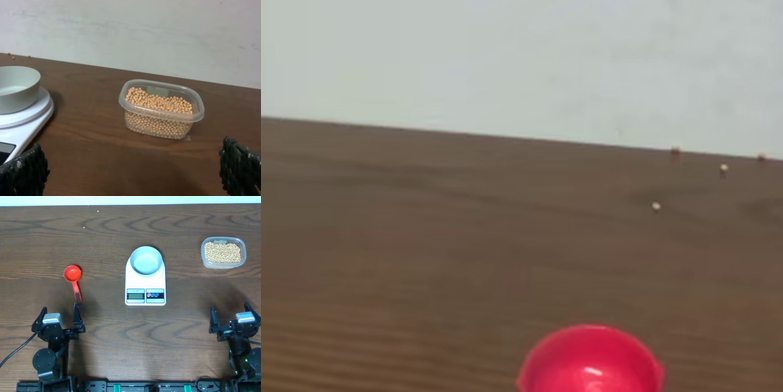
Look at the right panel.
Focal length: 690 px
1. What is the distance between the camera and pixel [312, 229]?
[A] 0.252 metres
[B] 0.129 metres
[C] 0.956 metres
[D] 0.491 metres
[D]
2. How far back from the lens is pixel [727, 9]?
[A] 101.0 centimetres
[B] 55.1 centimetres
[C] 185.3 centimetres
[B]
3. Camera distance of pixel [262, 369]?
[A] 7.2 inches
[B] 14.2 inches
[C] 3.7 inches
[B]
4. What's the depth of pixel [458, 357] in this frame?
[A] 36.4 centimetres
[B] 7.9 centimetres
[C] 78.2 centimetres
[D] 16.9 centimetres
[A]
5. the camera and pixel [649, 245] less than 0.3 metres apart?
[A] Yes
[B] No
[B]
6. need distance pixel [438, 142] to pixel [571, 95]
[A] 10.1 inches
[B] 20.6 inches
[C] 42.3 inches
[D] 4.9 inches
[D]
